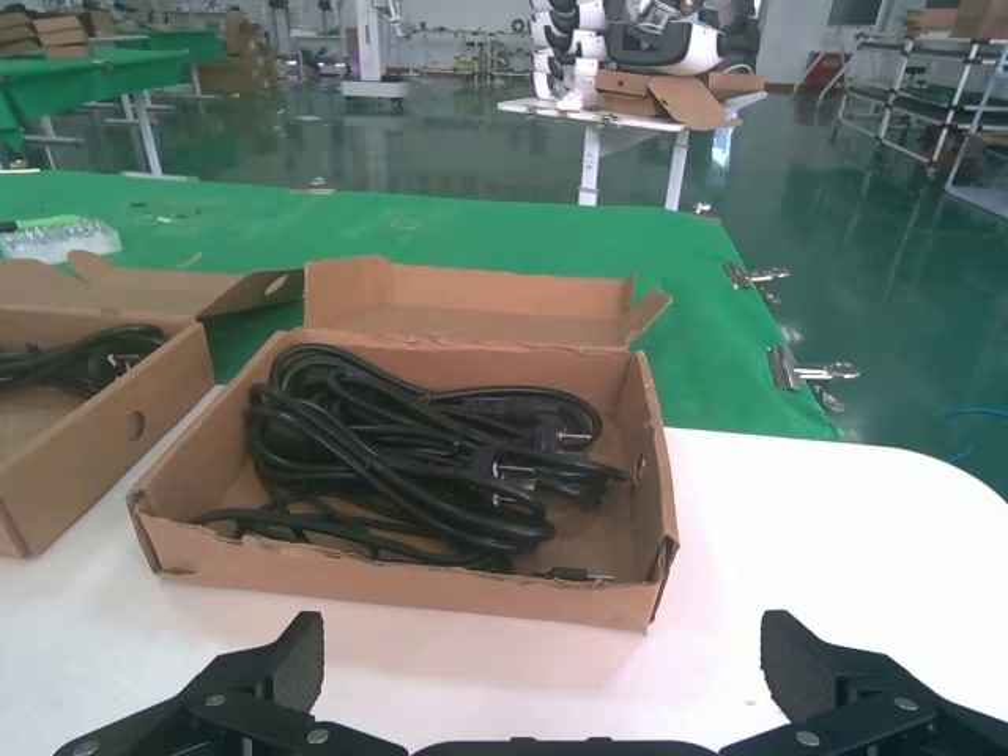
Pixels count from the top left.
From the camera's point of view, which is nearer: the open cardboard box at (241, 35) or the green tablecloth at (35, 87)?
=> Of the open cardboard box at (241, 35) and the green tablecloth at (35, 87), nearest the camera position is the green tablecloth.
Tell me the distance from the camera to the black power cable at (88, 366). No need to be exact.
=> Relative to the camera, the black power cable at (88, 366) sits at a depth of 0.41 m.
